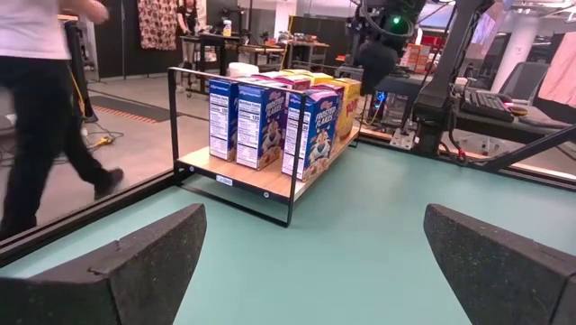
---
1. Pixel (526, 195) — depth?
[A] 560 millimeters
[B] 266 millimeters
A
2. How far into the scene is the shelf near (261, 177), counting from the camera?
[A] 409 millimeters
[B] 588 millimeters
A
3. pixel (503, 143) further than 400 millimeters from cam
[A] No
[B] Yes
B
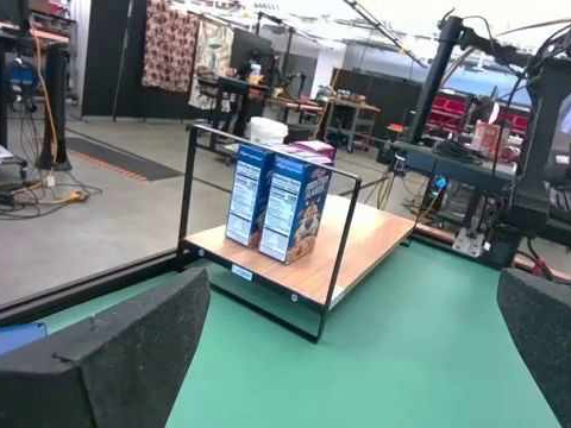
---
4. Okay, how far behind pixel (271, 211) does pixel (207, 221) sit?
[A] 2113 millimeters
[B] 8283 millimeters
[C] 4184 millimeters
A
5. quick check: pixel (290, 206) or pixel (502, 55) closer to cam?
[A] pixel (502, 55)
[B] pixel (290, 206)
B
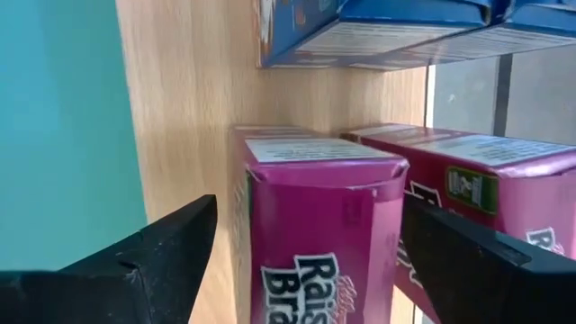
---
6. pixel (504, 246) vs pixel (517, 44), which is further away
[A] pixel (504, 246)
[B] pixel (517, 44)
B
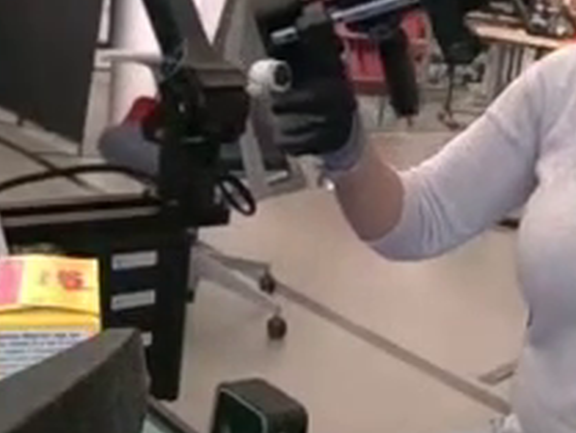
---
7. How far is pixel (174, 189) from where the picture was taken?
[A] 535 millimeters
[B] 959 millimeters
B
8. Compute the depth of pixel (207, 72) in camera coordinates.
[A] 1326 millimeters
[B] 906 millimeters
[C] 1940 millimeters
B
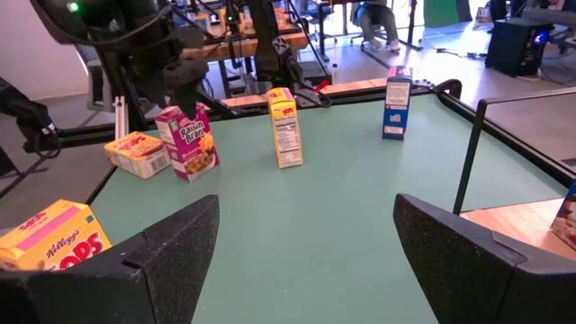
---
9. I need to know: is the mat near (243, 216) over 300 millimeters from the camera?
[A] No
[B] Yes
B
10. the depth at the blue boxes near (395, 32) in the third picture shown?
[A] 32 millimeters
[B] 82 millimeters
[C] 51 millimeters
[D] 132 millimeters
B
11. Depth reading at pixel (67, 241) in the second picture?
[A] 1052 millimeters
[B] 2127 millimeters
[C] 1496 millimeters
B
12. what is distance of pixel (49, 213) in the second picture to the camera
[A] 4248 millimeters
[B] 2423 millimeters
B
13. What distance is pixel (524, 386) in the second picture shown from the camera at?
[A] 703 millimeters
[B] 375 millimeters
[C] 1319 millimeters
B
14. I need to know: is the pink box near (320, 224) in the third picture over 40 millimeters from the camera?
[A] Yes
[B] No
A
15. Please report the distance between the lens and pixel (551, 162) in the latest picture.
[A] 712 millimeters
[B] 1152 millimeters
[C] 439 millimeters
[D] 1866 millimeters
C
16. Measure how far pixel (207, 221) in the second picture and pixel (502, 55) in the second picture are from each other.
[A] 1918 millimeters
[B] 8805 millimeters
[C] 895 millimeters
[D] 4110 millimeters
A
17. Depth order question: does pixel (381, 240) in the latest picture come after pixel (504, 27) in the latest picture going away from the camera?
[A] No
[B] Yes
A
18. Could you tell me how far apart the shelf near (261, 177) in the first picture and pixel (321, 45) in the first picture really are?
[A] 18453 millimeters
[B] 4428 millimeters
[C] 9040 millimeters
B
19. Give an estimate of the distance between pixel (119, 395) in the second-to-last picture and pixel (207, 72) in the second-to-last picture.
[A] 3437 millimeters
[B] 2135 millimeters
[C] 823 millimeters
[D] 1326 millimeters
C
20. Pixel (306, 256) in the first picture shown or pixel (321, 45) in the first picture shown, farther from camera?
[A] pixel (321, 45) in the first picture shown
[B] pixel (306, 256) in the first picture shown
A
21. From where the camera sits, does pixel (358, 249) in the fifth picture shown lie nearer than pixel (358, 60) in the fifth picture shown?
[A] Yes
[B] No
A
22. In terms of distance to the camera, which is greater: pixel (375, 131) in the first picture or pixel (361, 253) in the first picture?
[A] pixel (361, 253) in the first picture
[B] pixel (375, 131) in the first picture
B
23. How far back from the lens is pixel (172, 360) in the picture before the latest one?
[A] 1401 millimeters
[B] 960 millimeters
B
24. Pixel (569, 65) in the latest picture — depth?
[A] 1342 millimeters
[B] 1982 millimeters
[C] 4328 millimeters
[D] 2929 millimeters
D
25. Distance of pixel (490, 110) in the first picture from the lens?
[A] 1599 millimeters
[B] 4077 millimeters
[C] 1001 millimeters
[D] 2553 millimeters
C
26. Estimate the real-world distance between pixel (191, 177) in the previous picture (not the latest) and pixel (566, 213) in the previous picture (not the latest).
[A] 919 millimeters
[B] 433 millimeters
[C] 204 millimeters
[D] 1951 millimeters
B
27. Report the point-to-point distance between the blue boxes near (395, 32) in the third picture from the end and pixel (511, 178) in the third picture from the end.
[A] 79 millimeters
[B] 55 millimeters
B
